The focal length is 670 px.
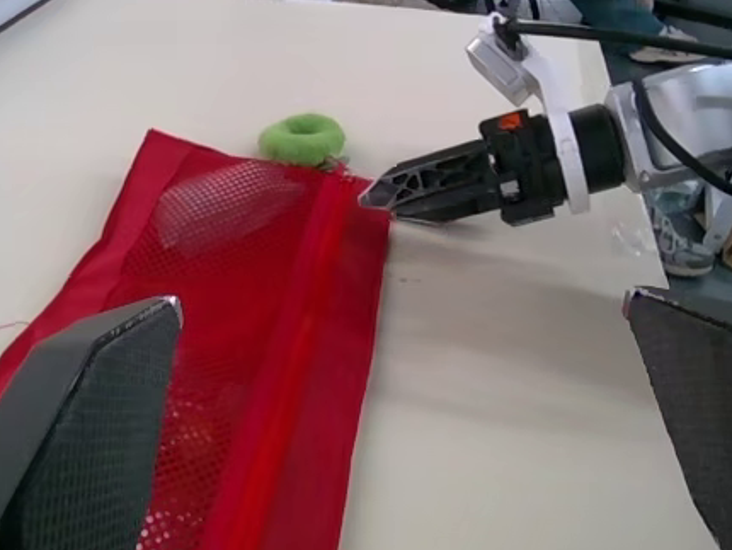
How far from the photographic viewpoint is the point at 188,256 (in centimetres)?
36.8

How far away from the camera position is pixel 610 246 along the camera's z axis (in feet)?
1.359

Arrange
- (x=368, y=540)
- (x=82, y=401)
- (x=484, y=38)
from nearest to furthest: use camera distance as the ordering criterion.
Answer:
(x=82, y=401) < (x=368, y=540) < (x=484, y=38)

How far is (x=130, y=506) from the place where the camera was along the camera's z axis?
0.080 meters

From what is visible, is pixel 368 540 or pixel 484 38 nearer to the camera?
pixel 368 540

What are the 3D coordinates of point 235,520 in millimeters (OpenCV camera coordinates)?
(-51, 96, 259)

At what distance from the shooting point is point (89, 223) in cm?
39.7

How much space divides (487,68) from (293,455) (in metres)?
0.228

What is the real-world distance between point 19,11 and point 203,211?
16.57 inches

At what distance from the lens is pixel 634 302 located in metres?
0.104

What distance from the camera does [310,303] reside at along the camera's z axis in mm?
351

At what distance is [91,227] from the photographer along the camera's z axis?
39.4cm

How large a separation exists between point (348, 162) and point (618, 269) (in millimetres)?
190

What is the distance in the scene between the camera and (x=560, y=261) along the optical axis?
1.319 feet

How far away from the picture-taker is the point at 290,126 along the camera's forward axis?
46.0cm

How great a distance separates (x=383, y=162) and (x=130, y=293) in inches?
7.96

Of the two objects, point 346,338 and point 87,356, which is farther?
point 346,338

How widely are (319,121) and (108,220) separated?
160 millimetres

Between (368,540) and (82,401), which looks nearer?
(82,401)

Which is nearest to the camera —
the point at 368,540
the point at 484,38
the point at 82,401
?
the point at 82,401

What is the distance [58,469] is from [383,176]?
0.327 metres

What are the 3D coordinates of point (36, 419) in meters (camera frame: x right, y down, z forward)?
(-0.032, 0.014, 0.064)

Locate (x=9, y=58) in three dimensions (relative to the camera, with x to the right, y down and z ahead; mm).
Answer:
(-317, -192, 566)
